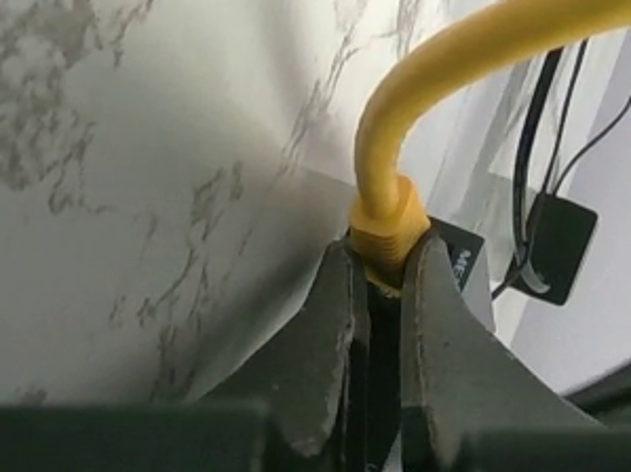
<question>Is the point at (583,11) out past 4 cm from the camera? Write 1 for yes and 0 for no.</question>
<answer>1</answer>
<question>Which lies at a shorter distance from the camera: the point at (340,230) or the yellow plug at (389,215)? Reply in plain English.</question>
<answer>The closer one is the yellow plug at (389,215).</answer>
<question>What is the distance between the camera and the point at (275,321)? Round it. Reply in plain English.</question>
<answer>Maybe 15 cm.</answer>
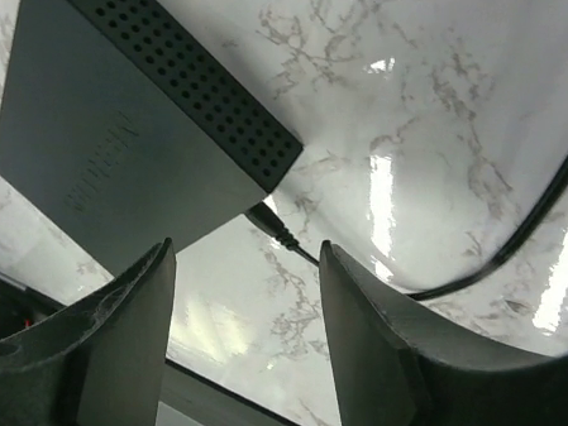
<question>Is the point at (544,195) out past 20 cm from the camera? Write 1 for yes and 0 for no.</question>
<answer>0</answer>
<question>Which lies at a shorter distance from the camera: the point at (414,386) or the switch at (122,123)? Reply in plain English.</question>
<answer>The closer one is the point at (414,386).</answer>
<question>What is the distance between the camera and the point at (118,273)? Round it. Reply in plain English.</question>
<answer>Maybe 27 cm.</answer>
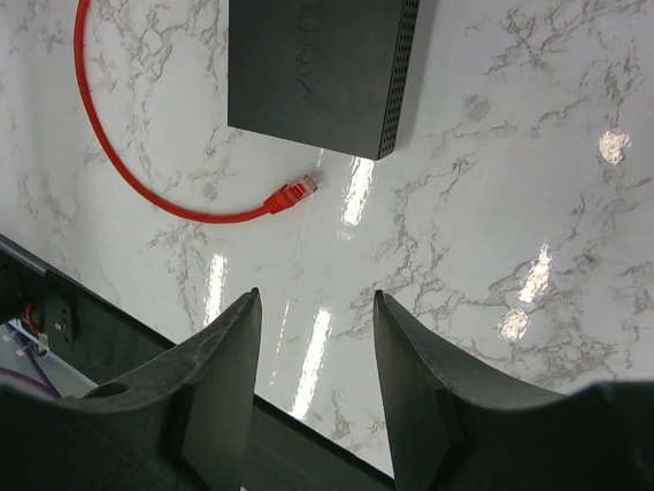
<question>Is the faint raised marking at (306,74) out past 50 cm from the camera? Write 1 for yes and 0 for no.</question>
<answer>0</answer>
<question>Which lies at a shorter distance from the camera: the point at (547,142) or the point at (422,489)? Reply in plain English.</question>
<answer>The closer one is the point at (422,489).</answer>
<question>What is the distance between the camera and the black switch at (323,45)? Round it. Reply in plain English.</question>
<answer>Maybe 23 cm.</answer>
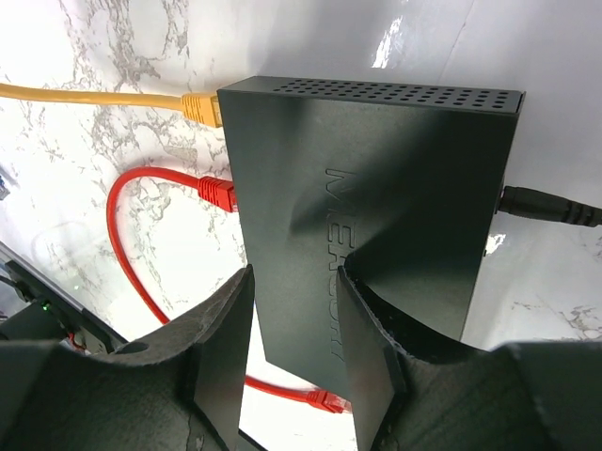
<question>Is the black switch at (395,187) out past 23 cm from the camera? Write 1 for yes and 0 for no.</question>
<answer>0</answer>
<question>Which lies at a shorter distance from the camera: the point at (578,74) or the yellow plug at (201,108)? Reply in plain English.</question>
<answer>The closer one is the point at (578,74).</answer>
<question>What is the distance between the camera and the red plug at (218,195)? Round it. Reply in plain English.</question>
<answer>Maybe 18 cm.</answer>
